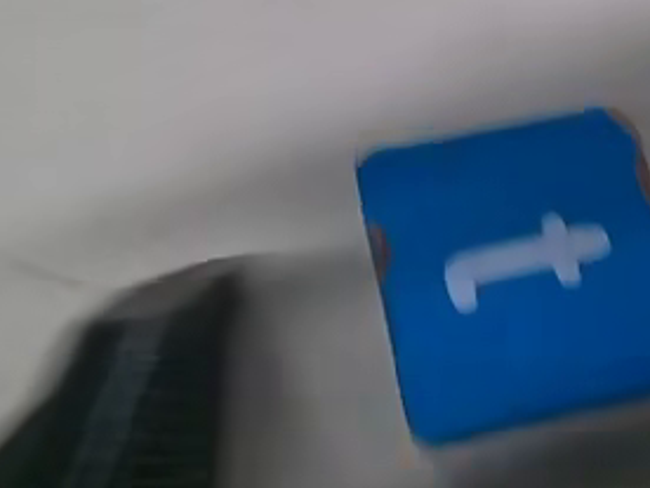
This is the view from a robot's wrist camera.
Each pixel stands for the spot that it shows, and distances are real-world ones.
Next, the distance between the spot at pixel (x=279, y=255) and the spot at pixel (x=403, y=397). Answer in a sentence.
The straight-line distance between the spot at pixel (x=279, y=255) and the spot at pixel (x=403, y=397) is 23 millimeters.
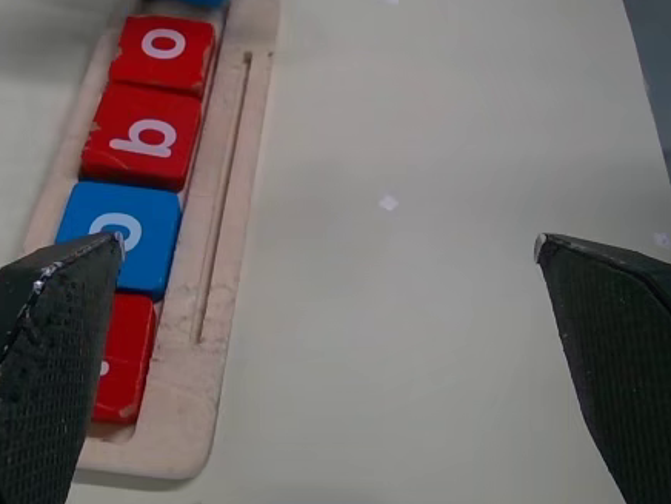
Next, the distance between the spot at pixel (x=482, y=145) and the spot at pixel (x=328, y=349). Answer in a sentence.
The straight-line distance between the spot at pixel (x=482, y=145) and the spot at pixel (x=328, y=349) is 90 millimeters.
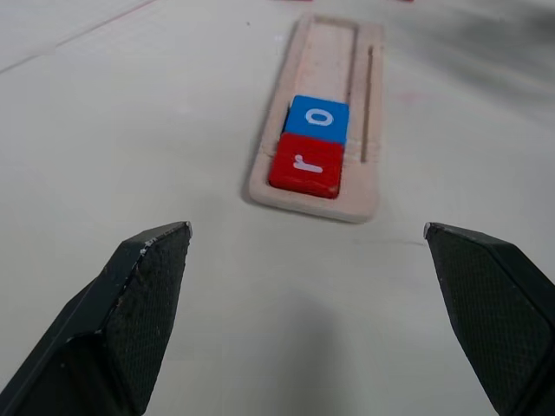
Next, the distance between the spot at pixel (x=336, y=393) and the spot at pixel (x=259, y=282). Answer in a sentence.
The straight-line distance between the spot at pixel (x=336, y=393) and the spot at pixel (x=259, y=282) is 45 millimeters.
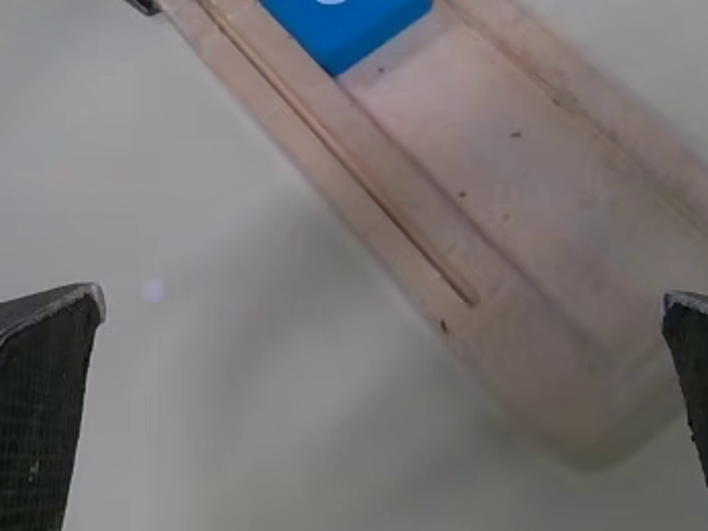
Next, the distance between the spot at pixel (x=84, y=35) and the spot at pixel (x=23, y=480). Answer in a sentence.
The straight-line distance between the spot at pixel (x=84, y=35) and the spot at pixel (x=23, y=480) is 160 millimeters.
